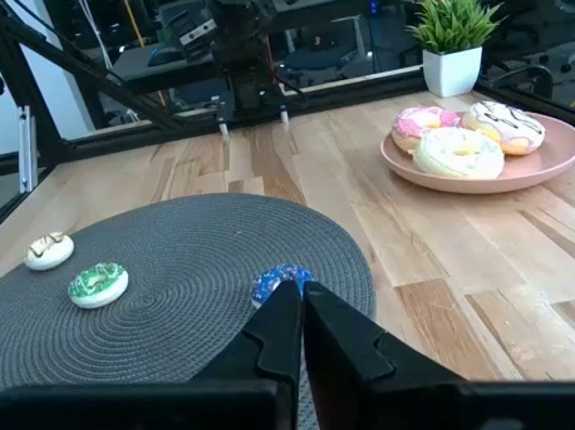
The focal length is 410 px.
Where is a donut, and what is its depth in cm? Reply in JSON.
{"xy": [491, 118], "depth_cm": 43.2}
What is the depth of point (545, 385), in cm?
3.5
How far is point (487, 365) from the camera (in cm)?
24.1
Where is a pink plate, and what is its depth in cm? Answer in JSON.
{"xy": [555, 152], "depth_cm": 41.5}
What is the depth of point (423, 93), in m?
0.713
